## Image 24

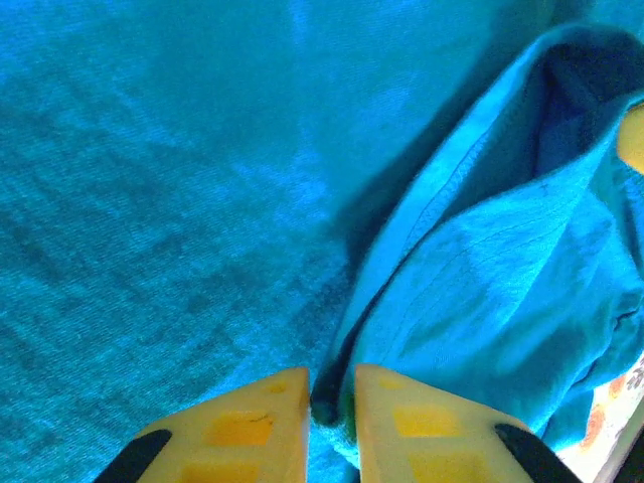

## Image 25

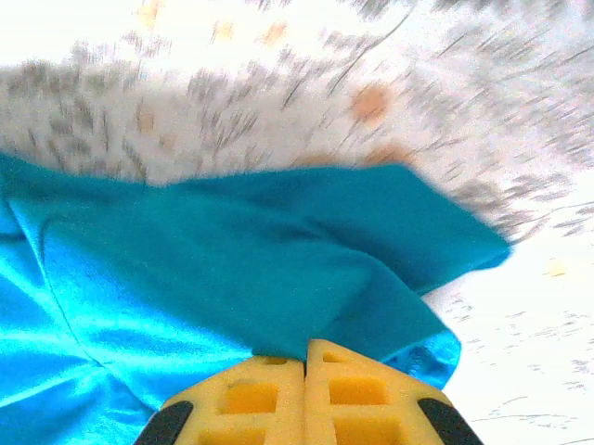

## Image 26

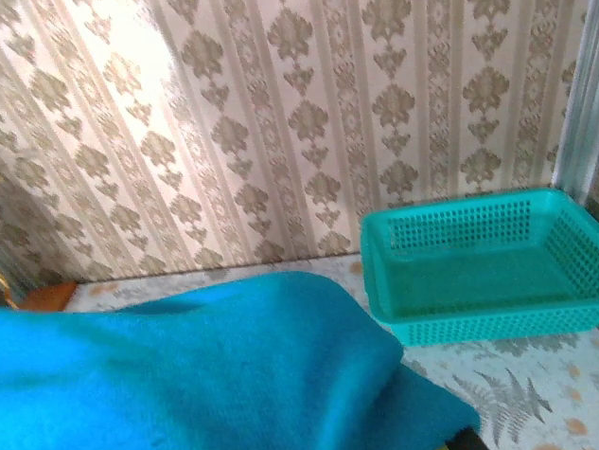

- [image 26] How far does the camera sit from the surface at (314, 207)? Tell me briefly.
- 28.5 inches, roughly.
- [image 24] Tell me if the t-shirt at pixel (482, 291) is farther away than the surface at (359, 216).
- yes
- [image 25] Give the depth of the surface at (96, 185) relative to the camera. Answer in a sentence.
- That's 7.9 inches.
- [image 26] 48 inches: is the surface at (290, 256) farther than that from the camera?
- no
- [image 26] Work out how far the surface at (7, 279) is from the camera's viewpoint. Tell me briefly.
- Roughly 34.3 inches from the viewpoint.
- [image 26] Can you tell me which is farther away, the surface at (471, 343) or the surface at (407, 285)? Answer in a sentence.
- The surface at (407, 285) is more distant.
